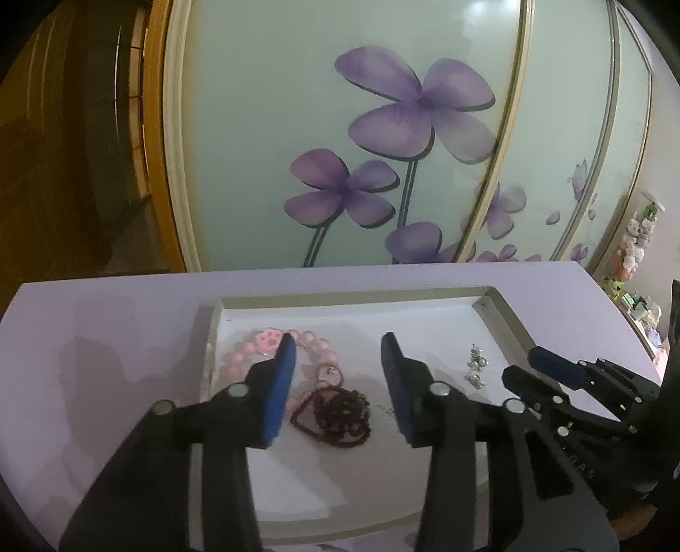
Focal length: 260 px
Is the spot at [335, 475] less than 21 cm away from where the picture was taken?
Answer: yes
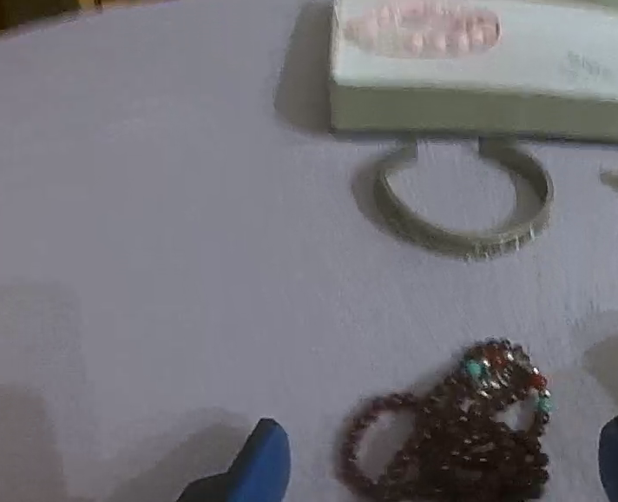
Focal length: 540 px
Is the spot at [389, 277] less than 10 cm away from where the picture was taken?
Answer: no
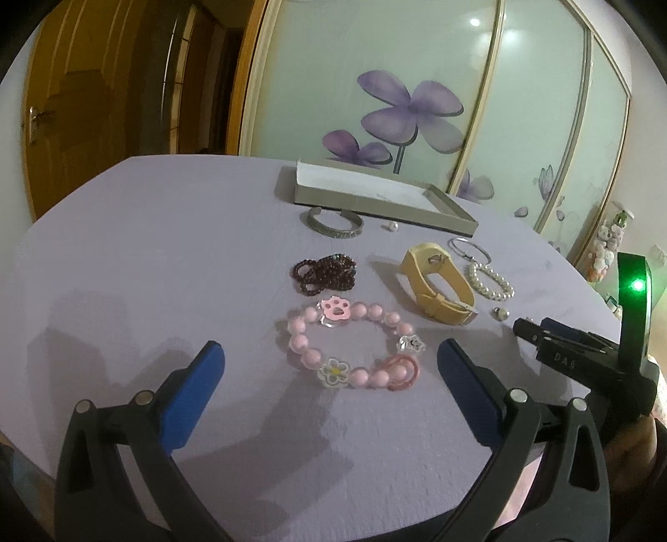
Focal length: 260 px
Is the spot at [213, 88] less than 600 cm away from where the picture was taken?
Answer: yes
